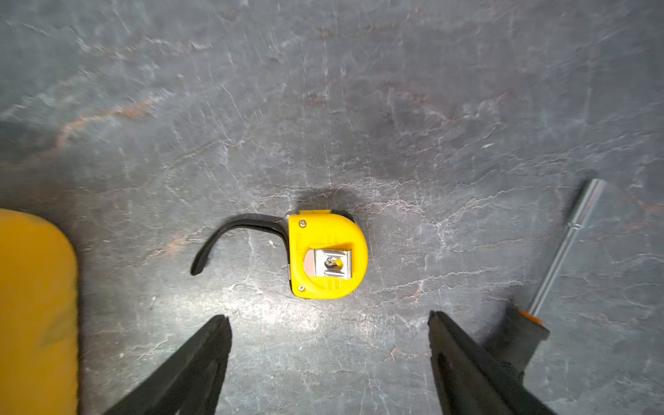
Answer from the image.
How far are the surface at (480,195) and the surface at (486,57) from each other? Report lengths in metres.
0.092 m

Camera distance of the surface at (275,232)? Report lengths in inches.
7.0 in

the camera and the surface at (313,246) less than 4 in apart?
No

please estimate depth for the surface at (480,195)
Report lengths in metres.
0.177 m

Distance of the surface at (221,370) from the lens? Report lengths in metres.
0.090 m

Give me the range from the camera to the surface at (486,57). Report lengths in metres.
0.166 m

